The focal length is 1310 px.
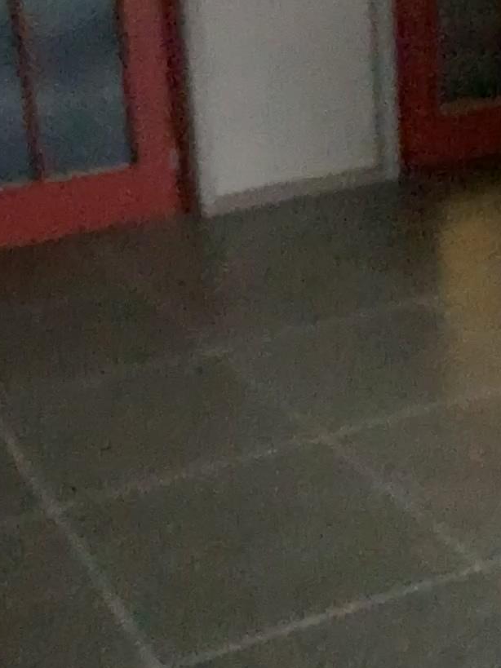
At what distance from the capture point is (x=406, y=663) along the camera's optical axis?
2388 millimetres

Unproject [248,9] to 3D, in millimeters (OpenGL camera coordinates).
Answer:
(-9, 1236, -4914)

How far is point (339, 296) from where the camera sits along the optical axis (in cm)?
417

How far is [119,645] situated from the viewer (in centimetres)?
249

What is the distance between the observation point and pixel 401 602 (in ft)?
8.43

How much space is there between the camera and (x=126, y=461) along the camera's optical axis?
321 cm

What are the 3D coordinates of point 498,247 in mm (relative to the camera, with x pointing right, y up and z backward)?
(856, 299, -4518)

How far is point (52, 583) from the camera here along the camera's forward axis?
271 centimetres

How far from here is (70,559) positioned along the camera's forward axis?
2.79 m

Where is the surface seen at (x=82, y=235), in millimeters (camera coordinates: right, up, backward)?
(-629, 370, -4903)

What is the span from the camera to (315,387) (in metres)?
3.54

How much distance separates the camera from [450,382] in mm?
3503
